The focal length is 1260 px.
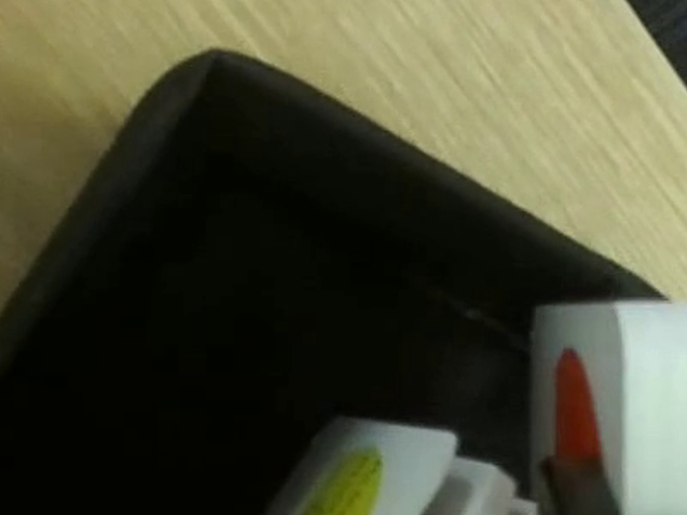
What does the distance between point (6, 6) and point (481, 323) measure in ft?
0.390

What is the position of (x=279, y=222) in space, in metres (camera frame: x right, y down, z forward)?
(-0.013, -0.007, 0.267)

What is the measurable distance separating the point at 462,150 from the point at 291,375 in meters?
0.066

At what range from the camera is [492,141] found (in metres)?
0.291

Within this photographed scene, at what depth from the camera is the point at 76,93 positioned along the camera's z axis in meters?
0.274

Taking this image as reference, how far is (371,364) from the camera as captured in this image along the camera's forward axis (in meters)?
0.270

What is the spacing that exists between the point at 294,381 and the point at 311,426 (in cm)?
1.0

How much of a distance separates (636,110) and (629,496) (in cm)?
16.2

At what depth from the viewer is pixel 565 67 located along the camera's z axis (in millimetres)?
295

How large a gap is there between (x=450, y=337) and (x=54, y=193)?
3.50 inches

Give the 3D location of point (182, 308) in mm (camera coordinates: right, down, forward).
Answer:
(-33, 11, 266)

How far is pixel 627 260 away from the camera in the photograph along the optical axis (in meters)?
0.294

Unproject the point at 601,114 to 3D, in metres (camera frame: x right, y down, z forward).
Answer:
(0.060, -0.033, 0.296)

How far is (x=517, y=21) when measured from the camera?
0.294m

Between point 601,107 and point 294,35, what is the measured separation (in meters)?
0.073

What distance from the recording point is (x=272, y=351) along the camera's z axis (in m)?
0.268

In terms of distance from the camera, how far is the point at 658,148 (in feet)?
0.977

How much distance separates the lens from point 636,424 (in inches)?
6.08
